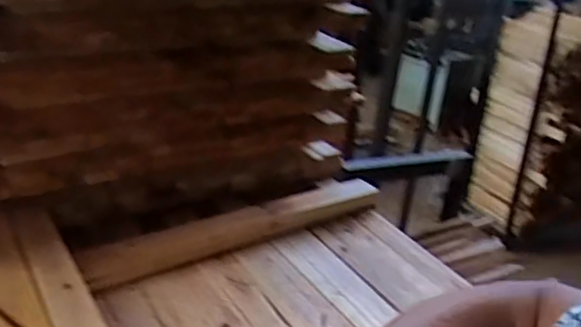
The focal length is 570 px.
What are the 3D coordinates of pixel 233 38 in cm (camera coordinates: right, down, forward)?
(-7.7, -16.8, 76.7)

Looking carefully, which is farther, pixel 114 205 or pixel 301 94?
pixel 301 94

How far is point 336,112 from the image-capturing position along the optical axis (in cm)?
92.3

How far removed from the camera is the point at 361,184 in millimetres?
882

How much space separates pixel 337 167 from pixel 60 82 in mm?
476

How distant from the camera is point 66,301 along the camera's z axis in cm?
55.6

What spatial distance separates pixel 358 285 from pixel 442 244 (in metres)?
0.97

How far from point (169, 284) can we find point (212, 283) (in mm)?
52

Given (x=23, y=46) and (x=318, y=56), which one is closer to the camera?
(x=23, y=46)

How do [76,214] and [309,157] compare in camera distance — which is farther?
[309,157]

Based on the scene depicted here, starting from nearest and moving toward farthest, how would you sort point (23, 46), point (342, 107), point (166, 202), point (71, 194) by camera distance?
point (23, 46), point (71, 194), point (166, 202), point (342, 107)

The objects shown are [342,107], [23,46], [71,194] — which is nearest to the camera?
[23,46]

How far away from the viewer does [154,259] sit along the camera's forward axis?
0.69 metres

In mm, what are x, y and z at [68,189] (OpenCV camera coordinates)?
(-277, 33, 715)

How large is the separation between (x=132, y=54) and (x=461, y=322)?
0.53 m

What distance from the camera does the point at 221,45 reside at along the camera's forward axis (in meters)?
0.77

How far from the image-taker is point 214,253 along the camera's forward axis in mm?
729

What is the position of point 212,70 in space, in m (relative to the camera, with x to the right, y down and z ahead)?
(-0.106, -0.126, 0.775)

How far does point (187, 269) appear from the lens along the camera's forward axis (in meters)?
0.70

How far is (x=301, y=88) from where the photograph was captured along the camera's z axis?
877 mm

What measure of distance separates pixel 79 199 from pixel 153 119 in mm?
138

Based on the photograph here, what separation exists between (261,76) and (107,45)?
0.22 meters

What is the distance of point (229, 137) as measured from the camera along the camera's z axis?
0.81 m
